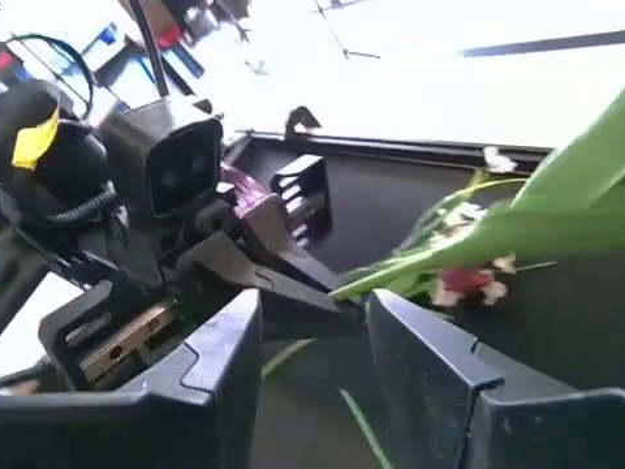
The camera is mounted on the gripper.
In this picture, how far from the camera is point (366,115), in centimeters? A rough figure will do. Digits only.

229

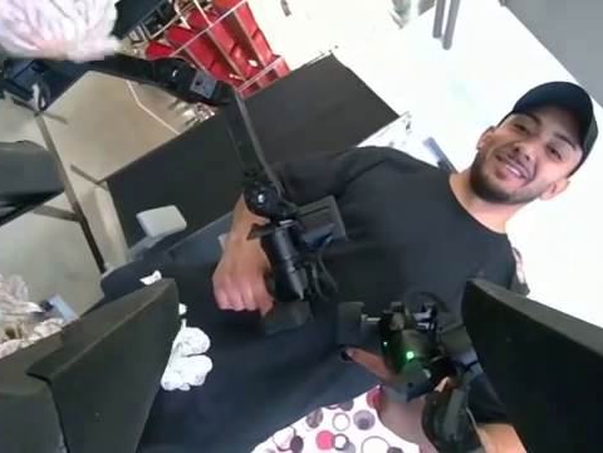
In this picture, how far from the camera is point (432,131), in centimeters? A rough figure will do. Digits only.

319

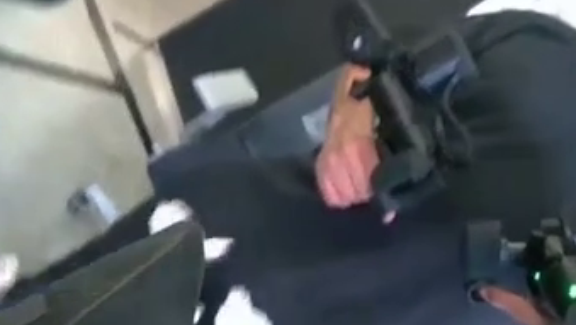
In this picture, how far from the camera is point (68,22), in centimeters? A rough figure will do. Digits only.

232

